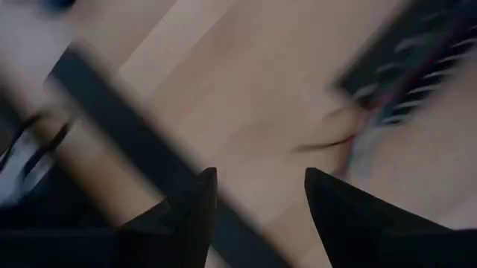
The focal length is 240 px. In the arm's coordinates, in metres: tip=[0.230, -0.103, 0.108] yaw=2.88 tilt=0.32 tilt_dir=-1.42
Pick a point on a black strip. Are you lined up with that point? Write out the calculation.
Black strip: at (242, 248)
Going straight down, the gripper lands at: (268, 149)
Gap right in the image ≈ -0.025 m
Gap up in the image ≈ -0.097 m
Image right, in the arm's axes = (cos(yaw), sin(yaw)) = (cos(2.88), sin(2.88)) = (-0.966, 0.259)
Image up, in the arm's axes = (-sin(yaw), cos(yaw)) = (-0.259, -0.966)
Move = gap right × image right + gap up × image up = -0.025 × (-0.966, 0.259) + (-0.097) × (-0.259, -0.966) = (0.049, 0.087) m
New position = tip + move = (0.230, -0.103) + (0.049, 0.087) = (0.279, -0.016) m
Distance to move = √(0.049² + 0.087²) = 0.100 m
Lined up (within 0.02 m)? 0.100 ≥ 0.02, so no
